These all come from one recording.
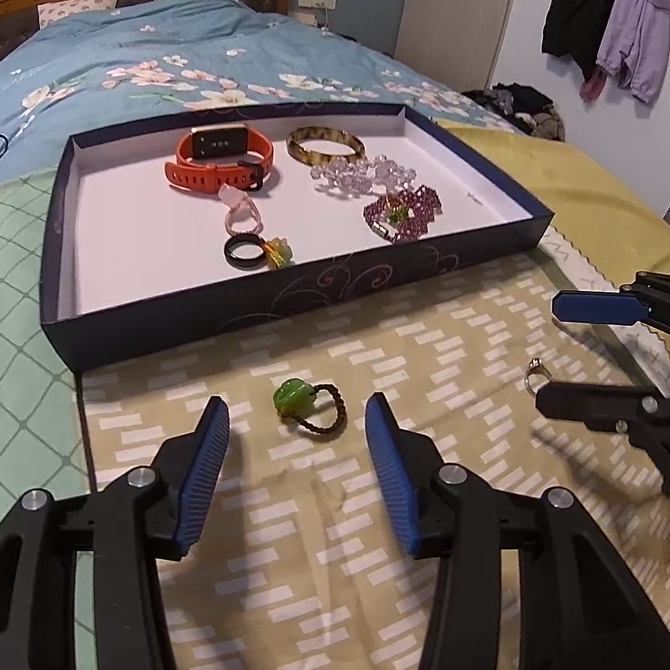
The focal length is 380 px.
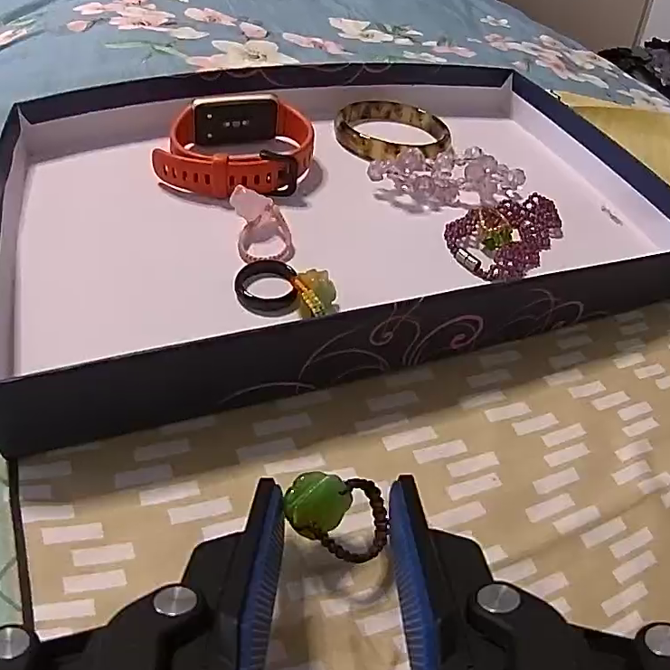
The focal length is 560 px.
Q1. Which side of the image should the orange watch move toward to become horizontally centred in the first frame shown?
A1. right

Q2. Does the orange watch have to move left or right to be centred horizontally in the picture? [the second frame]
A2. right

